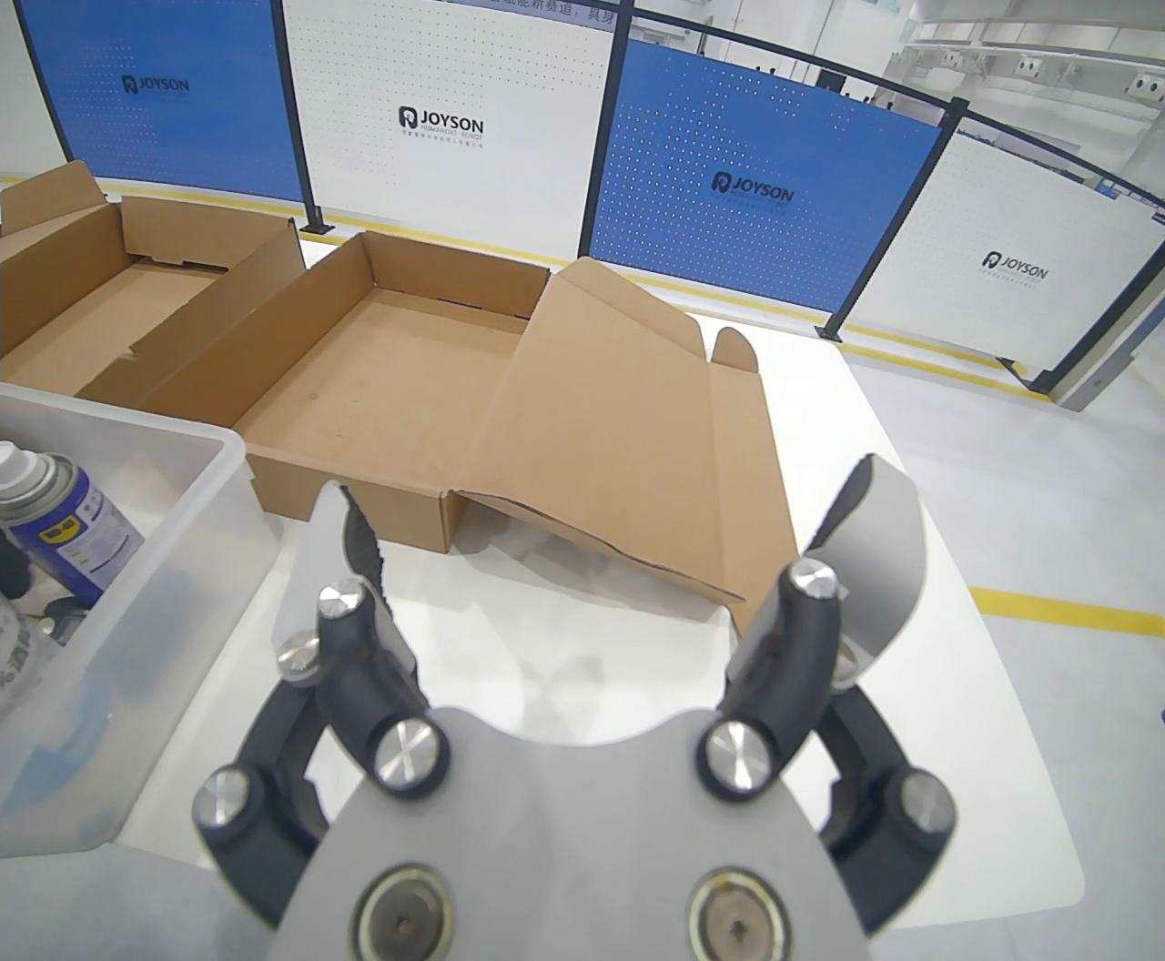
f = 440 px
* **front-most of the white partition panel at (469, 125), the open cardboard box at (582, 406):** the open cardboard box
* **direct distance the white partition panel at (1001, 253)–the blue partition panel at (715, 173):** 1.523 m
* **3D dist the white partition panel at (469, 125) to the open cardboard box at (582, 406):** 2.316 m
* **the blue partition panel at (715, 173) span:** 1.420 m
